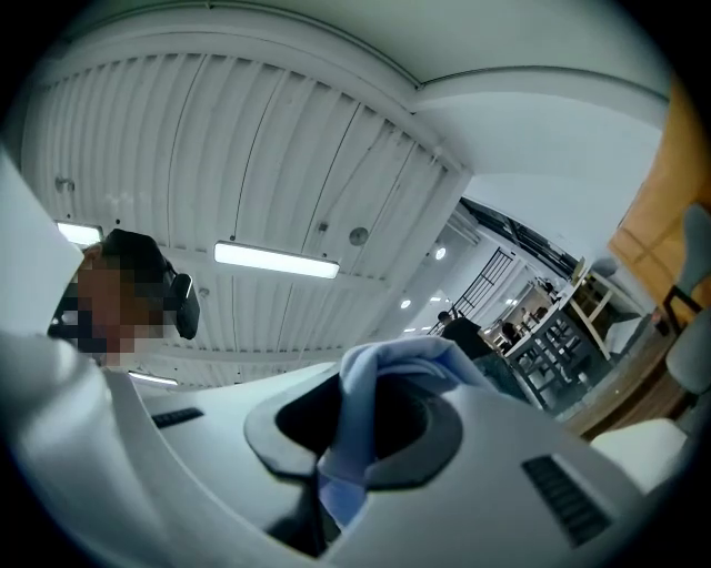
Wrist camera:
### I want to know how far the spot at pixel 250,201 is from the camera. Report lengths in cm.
133.0 cm

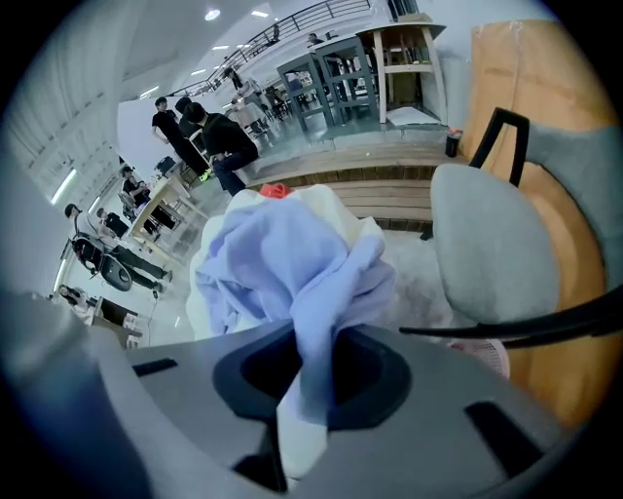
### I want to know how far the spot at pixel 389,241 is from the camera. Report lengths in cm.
66.9 cm

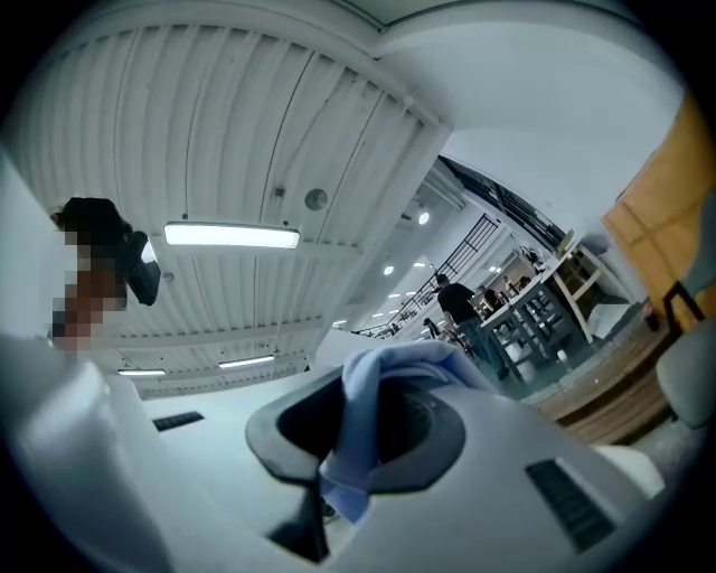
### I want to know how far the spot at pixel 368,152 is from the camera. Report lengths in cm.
144.9 cm

